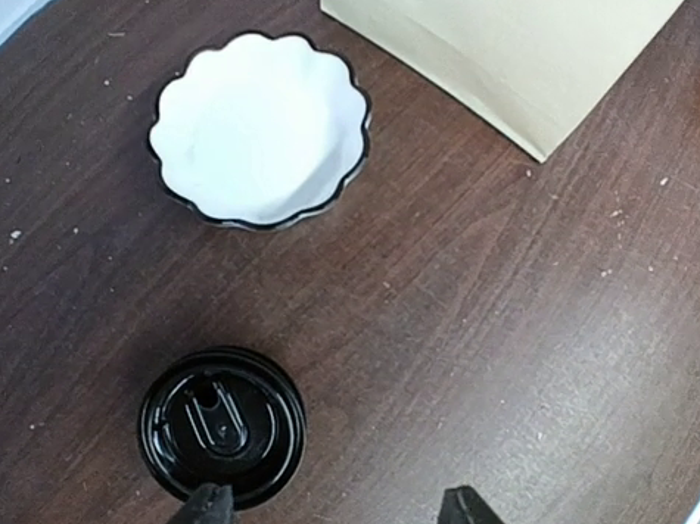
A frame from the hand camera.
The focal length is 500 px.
The distance separating the black lid near [221, 424] and point [680, 153] is roughly 40.4 centimetres.
distance from point [411, 389] to point [618, 289] is roughly 16.6 centimetres
The camera is separated from the black lid near [221, 424] by 25.9 centimetres.
The image puts point [179, 218] at a depth of 32.1 centimetres.
The image puts point [464, 19] at a depth of 27.0 centimetres.
The image puts point [618, 289] at a depth of 32.2 centimetres.
